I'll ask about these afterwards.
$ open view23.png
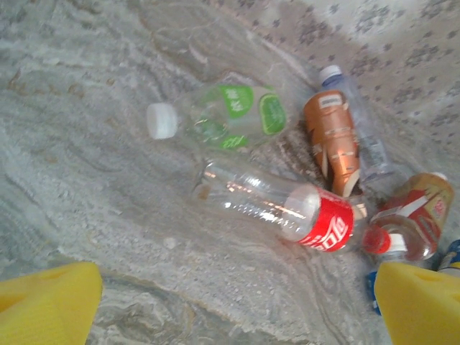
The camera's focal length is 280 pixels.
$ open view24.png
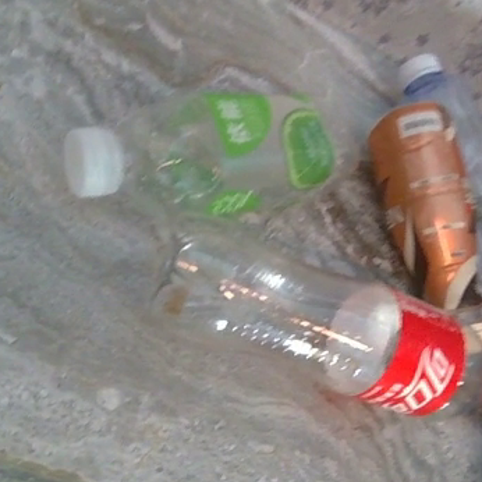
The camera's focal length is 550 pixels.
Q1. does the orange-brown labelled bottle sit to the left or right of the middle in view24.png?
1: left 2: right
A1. 2

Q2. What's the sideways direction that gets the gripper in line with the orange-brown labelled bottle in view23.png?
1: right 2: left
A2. 1

